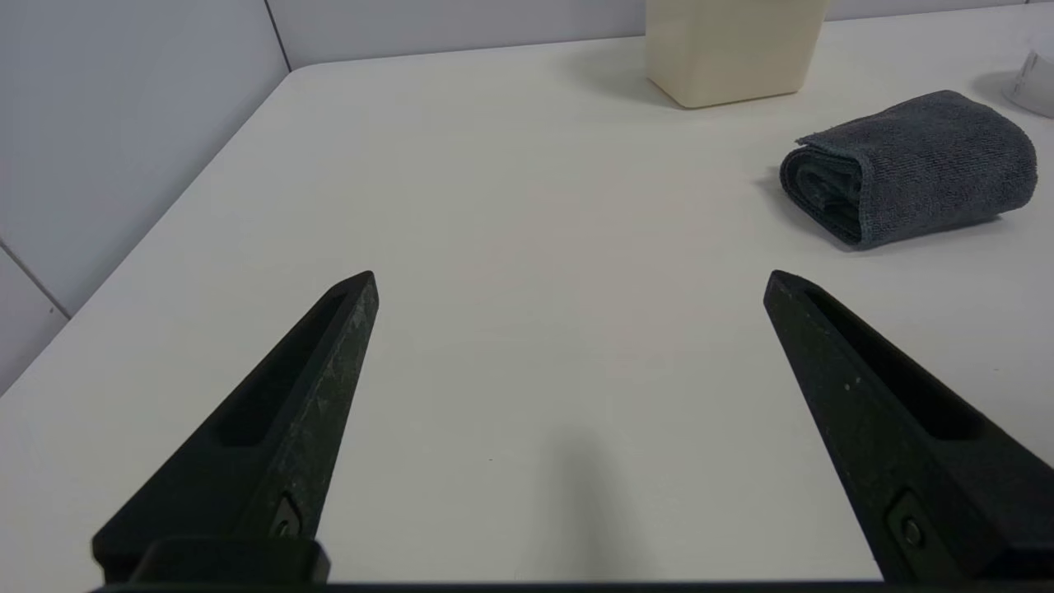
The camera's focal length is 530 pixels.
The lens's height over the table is eighteen centimetres.
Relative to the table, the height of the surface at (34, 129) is eight centimetres.
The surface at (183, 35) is eight centimetres above the table.
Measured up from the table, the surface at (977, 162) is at four centimetres.
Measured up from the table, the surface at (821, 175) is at two centimetres.
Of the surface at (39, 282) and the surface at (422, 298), the surface at (39, 282) is higher.
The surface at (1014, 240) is zero centimetres above the table.
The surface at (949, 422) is eleven centimetres above the table.
